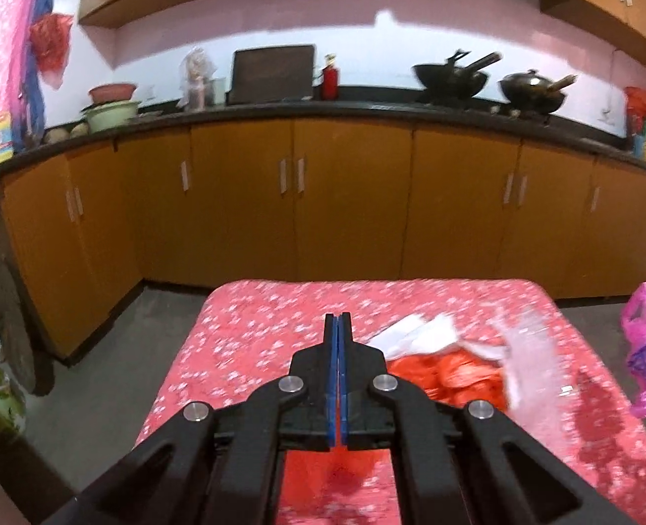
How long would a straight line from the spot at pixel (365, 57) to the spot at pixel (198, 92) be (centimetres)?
roughly 80.5 centimetres
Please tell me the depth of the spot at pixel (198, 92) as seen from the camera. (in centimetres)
roughly 117.5 centimetres
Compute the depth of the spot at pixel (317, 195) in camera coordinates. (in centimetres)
roughly 97.6 centimetres
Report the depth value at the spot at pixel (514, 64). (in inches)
roughly 42.2 inches
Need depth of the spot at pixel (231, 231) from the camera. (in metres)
roughly 1.077 metres
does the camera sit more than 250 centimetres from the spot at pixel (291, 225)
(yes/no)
no
